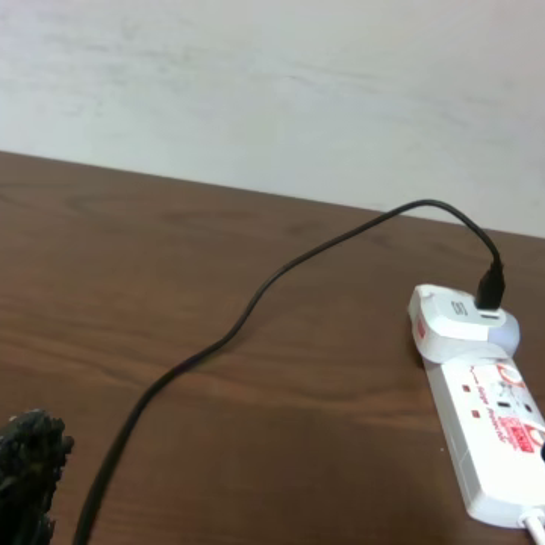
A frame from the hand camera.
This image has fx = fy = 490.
Prompt: How far past the fingertips, in the pointing direction, is the white adapter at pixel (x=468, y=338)? In cm, please. A rough figure will do. Number only.
Response: 21

Prompt: Should you shift left or right to be lined up with the white adapter?
Response: right

